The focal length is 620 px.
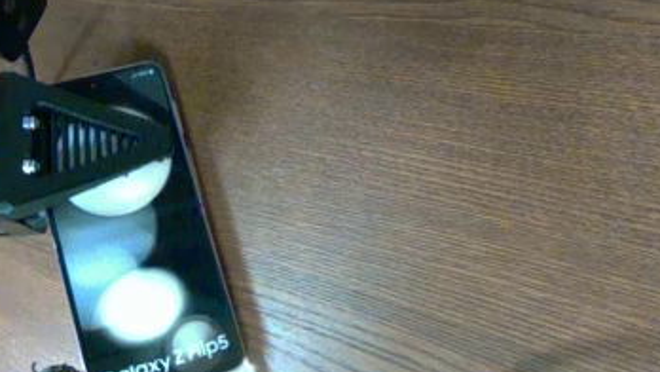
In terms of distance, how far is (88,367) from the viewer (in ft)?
1.042

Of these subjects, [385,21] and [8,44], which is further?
[8,44]

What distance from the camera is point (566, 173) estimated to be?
208 mm

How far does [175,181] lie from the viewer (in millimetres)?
322

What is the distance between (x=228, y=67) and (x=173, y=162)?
0.184 feet

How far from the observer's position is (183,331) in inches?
12.35

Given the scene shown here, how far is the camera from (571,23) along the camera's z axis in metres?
0.206

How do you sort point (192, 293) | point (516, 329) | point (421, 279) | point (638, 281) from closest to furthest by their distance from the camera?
point (638, 281)
point (516, 329)
point (421, 279)
point (192, 293)

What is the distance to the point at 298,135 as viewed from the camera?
28.4 centimetres

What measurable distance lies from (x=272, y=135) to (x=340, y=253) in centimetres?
6.6

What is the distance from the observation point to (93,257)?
1.049 ft

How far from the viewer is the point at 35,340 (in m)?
0.430

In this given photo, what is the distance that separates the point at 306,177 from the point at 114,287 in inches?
4.59

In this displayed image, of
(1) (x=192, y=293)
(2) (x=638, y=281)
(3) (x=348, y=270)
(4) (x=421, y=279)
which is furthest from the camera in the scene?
(1) (x=192, y=293)

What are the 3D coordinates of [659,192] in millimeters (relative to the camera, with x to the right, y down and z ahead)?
(107, 2, 190)

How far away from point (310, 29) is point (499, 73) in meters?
0.095

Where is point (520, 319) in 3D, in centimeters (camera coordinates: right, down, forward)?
(7.0, 4.9, 22.0)

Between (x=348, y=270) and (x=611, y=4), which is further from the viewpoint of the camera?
(x=348, y=270)

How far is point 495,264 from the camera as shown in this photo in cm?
22.6

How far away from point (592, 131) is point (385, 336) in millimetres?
118

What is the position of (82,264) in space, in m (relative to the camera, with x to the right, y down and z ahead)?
(-0.122, 0.039, 0.320)

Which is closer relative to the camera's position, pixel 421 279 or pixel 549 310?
pixel 549 310

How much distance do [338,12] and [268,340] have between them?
0.510 ft
